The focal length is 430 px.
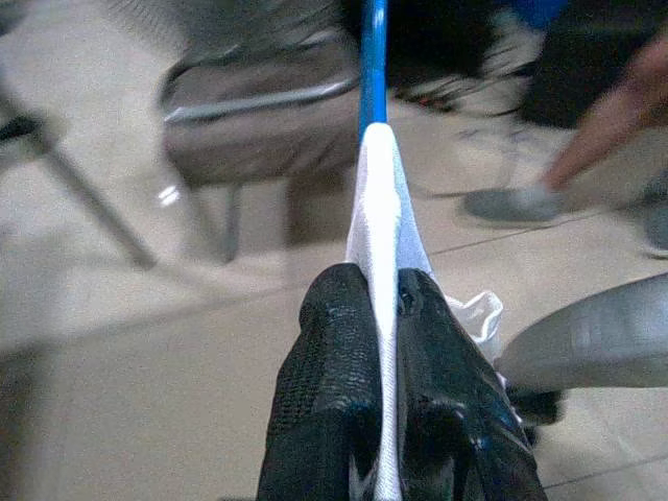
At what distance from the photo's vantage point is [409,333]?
0.07 metres

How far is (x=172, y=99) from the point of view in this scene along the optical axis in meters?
0.88

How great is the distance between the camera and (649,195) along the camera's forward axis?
3.527 feet

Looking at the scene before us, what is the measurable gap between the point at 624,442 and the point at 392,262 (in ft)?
3.43

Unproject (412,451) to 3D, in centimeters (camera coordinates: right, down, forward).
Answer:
(1.1, 2.8, 6.1)

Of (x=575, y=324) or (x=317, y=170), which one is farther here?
(x=317, y=170)

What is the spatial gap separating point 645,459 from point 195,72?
48.73 inches

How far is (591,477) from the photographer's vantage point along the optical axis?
0.83 m

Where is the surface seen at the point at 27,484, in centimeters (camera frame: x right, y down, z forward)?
(-65.0, 48.4, 89.1)

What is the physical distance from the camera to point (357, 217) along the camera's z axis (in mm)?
95

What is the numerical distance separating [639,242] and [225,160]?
1032 millimetres

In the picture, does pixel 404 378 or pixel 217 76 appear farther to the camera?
pixel 217 76

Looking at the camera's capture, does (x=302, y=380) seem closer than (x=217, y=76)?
Yes

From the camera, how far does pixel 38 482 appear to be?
35.07 inches

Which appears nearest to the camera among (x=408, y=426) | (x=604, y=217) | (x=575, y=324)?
(x=408, y=426)

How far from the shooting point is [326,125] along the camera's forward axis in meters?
0.85

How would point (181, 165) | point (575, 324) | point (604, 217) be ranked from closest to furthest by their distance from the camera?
point (575, 324) < point (181, 165) < point (604, 217)

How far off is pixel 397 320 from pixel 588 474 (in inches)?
39.45

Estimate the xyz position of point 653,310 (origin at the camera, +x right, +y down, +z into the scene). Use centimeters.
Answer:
(29.1, 5.2, 38.7)

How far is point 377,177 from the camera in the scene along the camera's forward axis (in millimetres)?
88

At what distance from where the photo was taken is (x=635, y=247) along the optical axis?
106.7 centimetres

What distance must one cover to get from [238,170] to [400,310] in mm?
855

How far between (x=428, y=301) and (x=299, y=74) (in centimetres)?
94.2
